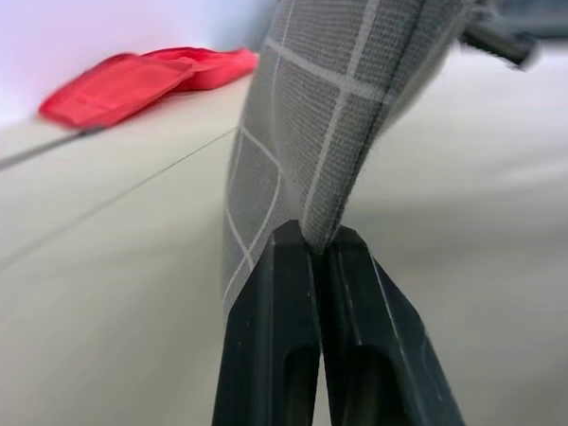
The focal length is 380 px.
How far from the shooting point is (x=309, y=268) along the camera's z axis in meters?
0.068

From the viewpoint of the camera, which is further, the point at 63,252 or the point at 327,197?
the point at 63,252

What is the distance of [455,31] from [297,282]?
2.01 inches

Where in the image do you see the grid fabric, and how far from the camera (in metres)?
(330,95), 0.074 metres

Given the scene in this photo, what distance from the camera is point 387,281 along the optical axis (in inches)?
2.67

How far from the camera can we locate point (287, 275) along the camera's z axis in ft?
0.218

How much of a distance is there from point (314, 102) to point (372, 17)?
2.0 centimetres

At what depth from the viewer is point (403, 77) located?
63 millimetres

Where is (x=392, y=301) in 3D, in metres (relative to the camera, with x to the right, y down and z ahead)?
(0.019, 0.016, 0.066)

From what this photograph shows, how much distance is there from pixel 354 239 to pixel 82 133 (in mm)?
514

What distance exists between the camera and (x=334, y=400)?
6.7cm

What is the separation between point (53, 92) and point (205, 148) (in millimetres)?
413

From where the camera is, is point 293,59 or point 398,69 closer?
point 398,69

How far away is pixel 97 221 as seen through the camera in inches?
11.01

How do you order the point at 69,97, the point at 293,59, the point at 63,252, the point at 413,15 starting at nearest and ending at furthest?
the point at 413,15 → the point at 293,59 → the point at 63,252 → the point at 69,97

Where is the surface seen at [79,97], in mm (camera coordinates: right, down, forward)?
(-304, -171, 545)

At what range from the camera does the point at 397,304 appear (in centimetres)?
6.5

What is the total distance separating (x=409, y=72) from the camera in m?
0.063
